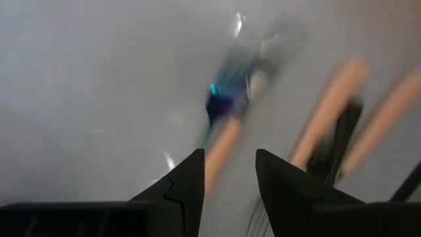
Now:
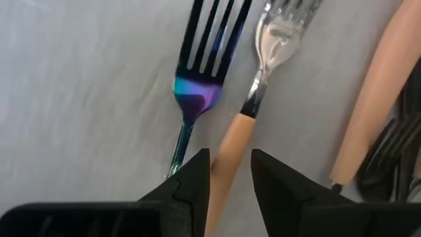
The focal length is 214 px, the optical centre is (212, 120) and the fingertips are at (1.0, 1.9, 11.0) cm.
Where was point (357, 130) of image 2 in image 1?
[307, 137]
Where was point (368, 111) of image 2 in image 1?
[316, 125]
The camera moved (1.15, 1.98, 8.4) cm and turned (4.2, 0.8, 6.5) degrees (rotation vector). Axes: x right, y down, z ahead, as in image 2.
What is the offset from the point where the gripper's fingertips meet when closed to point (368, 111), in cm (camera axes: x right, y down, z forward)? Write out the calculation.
Match in image 1: (316, 125)
Lens distortion: small
Without the rotation = (316, 125) rotated by (-4.2, -0.8, -6.5) degrees = (313, 129)
Shift in x = 313 - 368 = -55 px
Pixels from centre = 313 - 212 = 101 px
Depth = (focal length · move right - pixels from centre · move ahead) / shift = (214 · 1.15 - 101 · 8.4) / (-55) = (246.1 - 848.4) / (-55) = -602.3 / (-55) = 11.0 cm
Right of the camera = (x - centre x) · depth / focal length = (368 - 212) · 11.0 / 214 = 8.0 cm
Down from the camera = (y - centre y) · depth / focal length = (111 - 120) · 11.0 / 214 = -0.5 cm
From the fingertips = (right, down, depth) - fingertips = (8.0, -0.5, 11.0) - (1.0, 1.9, 11.0) = (7.0, -2.4, 0.0) cm
Would the fingertips close on that exact spot? no
